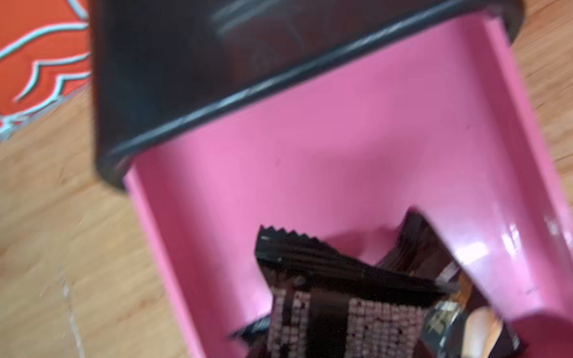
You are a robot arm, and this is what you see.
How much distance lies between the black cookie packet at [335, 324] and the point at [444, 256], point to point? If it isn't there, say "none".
The direct distance between the black cookie packet at [335, 324] and the point at [444, 256] works out to 9 cm.
